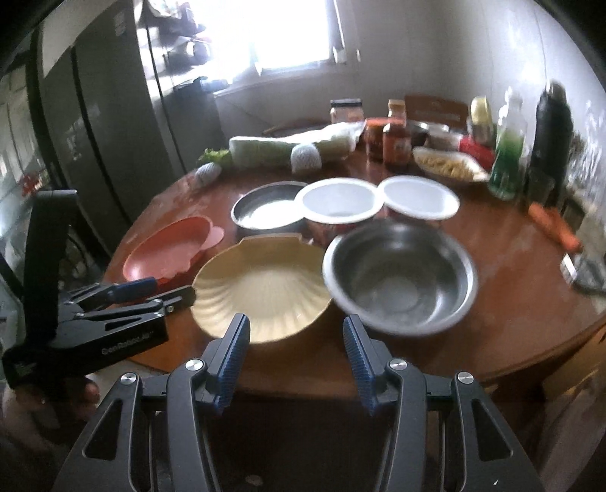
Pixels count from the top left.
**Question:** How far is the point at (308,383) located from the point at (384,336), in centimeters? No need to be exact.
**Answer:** ~8 centimeters

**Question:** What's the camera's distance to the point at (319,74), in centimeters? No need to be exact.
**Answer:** About 109 centimeters from the camera.

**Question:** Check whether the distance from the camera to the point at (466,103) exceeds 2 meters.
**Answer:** Nope.

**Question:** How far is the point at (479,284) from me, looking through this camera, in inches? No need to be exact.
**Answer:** Somewhere near 8 inches.

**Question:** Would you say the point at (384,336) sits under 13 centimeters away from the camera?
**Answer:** Nope.

